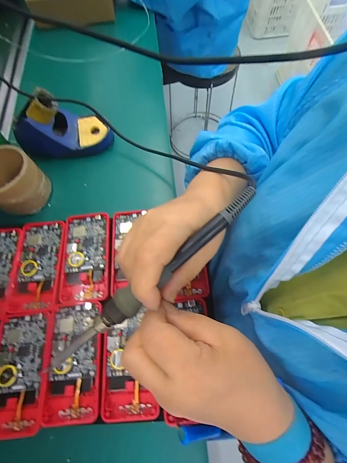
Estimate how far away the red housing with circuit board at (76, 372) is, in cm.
26.1
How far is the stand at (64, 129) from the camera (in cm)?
36.6
